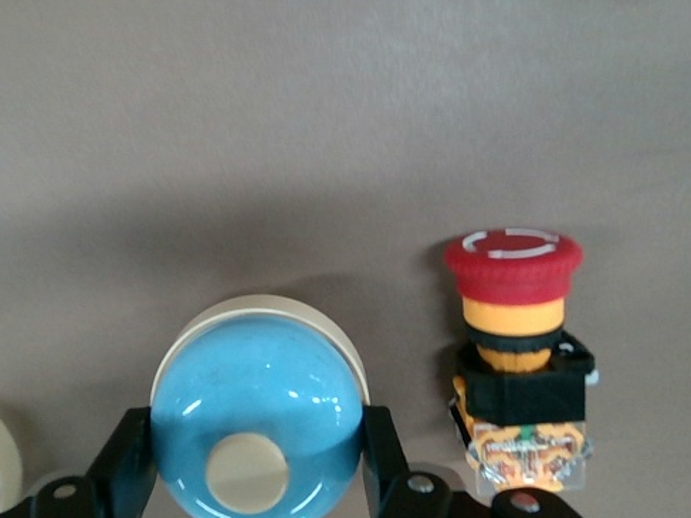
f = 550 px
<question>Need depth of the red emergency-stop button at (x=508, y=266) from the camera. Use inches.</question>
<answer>6 inches</answer>
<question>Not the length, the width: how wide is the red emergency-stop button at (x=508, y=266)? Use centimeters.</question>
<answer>3 centimeters</answer>
